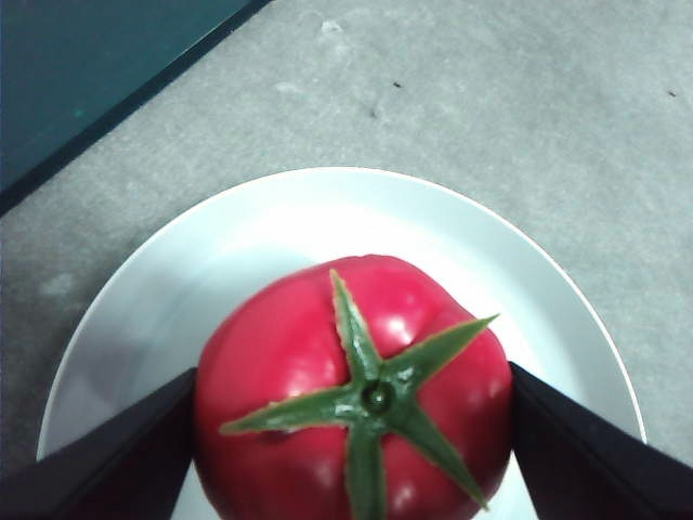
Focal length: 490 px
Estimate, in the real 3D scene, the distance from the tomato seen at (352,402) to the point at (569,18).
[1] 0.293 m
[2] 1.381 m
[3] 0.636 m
[1] 0.293 m
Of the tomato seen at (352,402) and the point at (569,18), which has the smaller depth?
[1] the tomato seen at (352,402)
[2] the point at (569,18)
[1] the tomato seen at (352,402)
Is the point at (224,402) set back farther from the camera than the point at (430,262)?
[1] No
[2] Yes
[1] No
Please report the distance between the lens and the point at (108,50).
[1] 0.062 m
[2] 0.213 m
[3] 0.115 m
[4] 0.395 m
[2] 0.213 m
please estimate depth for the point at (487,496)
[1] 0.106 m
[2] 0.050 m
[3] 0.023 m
[1] 0.106 m
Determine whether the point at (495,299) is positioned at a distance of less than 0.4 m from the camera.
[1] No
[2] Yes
[2] Yes
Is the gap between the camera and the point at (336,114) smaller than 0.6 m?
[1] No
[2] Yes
[2] Yes
